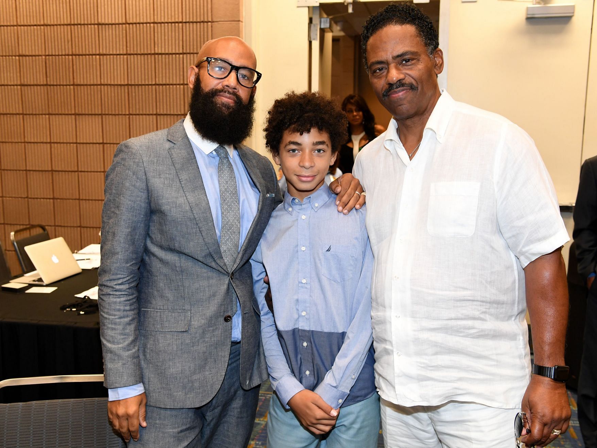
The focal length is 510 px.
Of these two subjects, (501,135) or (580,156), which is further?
(580,156)

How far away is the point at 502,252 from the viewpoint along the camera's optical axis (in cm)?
144

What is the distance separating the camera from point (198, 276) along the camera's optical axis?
156 centimetres

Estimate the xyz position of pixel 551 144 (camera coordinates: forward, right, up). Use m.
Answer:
(4.46, 2.23, 0.70)

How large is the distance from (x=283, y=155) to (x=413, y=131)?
459mm

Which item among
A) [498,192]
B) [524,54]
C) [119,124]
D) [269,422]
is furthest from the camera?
[119,124]

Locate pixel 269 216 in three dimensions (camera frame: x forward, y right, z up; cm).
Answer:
(178, -10, 3)

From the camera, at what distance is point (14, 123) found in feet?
17.7

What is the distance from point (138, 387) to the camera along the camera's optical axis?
5.03ft

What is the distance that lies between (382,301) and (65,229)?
188 inches

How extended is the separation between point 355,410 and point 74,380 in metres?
0.88

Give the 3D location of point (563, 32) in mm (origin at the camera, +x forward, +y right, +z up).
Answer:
(4316, 2259, 1637)

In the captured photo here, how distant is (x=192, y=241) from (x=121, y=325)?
1.08 ft

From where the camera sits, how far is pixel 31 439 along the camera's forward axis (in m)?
1.46

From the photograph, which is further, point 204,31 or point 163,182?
point 204,31

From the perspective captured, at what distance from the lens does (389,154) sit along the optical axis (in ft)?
5.43

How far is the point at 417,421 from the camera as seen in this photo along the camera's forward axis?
5.09ft

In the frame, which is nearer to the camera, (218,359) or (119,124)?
(218,359)

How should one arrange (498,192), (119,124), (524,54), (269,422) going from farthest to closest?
(119,124)
(524,54)
(269,422)
(498,192)

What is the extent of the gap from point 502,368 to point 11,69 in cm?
561

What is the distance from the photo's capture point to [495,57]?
4442 mm

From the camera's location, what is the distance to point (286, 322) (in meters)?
1.66

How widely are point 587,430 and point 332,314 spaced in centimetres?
197
